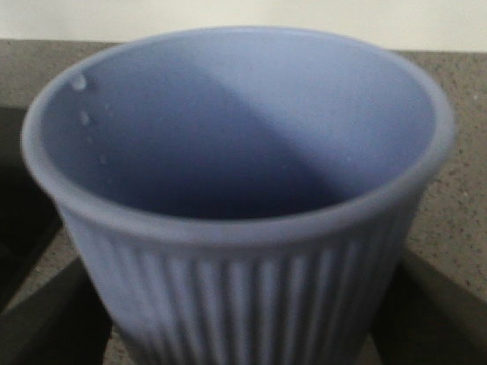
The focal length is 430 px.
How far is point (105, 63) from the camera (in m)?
0.099
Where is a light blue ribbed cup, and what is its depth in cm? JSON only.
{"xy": [235, 173], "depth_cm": 13.1}
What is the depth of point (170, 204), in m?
0.127
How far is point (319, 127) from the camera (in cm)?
11.5
